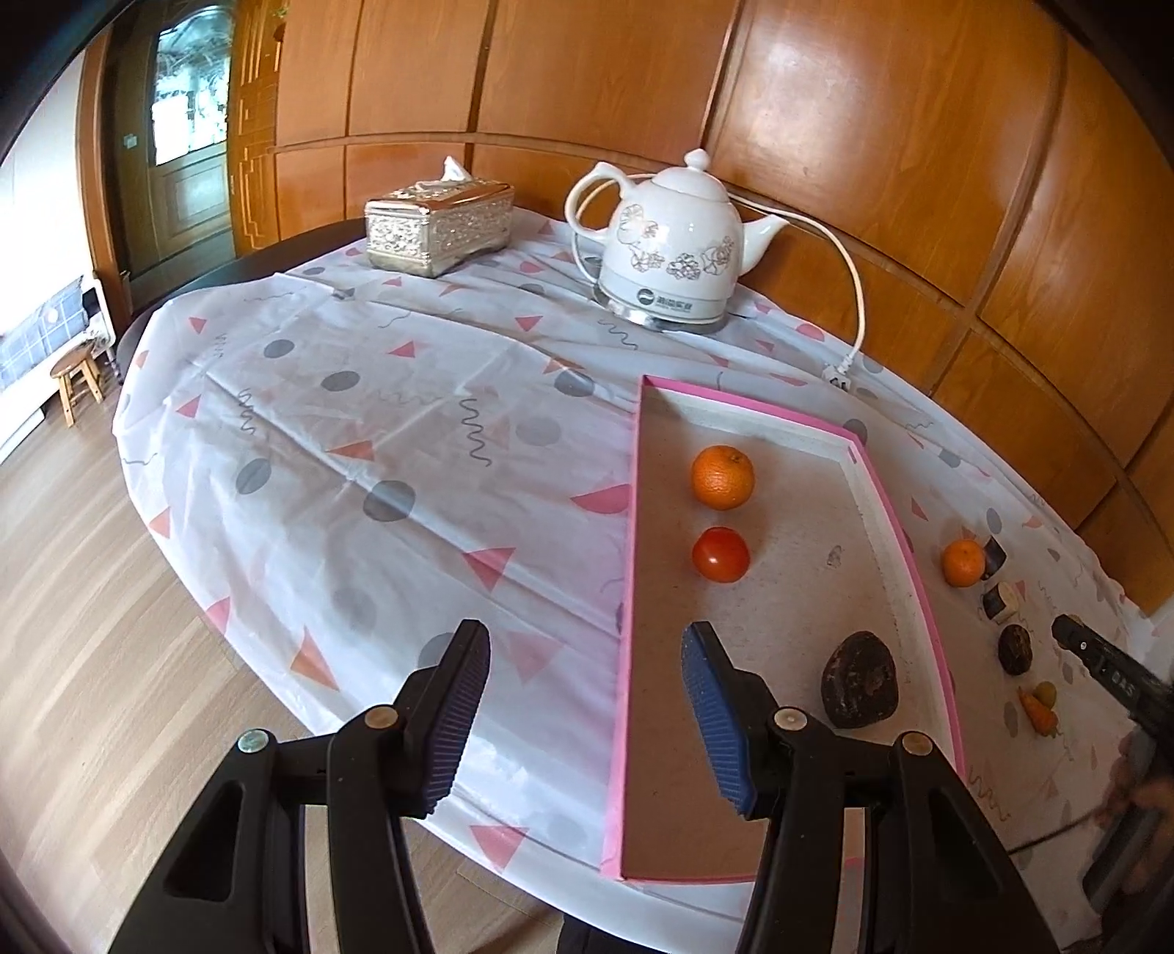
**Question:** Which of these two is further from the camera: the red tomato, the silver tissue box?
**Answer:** the silver tissue box

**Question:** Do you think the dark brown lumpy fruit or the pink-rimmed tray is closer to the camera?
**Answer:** the dark brown lumpy fruit

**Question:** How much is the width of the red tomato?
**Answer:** approximately 3.0 cm

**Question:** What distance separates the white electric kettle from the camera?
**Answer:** approximately 36.3 cm

